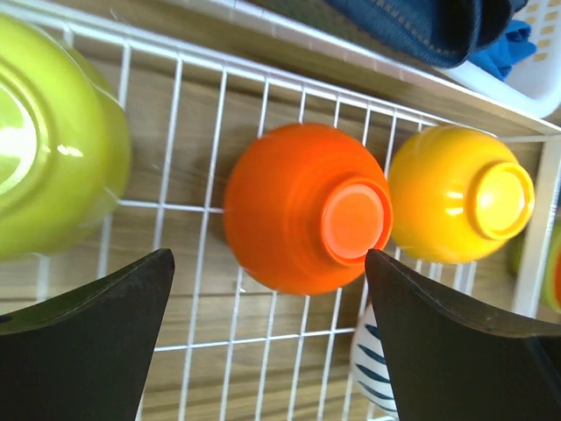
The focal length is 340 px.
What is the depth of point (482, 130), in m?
0.371
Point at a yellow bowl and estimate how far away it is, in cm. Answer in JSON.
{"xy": [462, 192], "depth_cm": 22.3}
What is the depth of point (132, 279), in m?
0.112
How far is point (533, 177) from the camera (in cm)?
42.5
